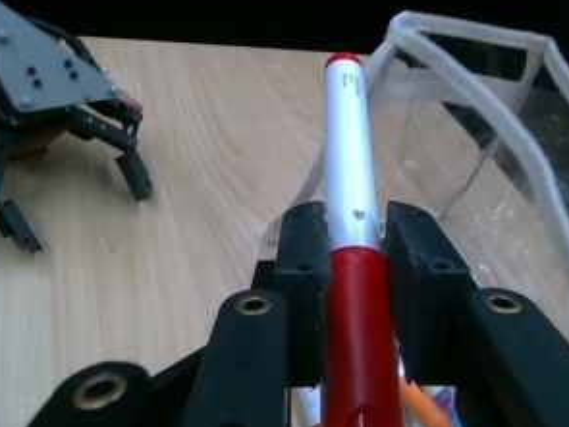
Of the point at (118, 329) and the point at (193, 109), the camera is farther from the point at (193, 109).
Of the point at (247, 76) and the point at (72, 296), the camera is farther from the point at (247, 76).
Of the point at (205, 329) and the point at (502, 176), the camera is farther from the point at (502, 176).
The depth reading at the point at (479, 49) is 310 mm.
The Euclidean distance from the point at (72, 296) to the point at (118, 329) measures 41 mm.
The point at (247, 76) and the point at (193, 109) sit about 106 mm from each other.
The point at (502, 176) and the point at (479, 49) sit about 266 mm from each other.
